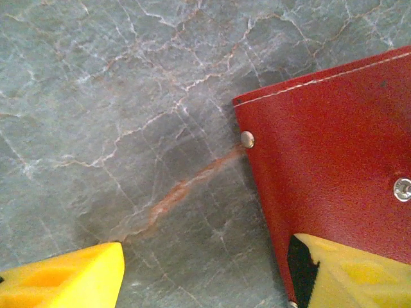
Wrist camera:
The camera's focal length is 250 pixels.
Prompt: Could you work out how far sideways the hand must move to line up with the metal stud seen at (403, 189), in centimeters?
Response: 7.5 centimeters right to line up with the metal stud seen at (403, 189).

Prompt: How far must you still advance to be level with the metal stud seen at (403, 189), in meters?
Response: The metal stud seen at (403, 189) is 0.013 meters ahead.

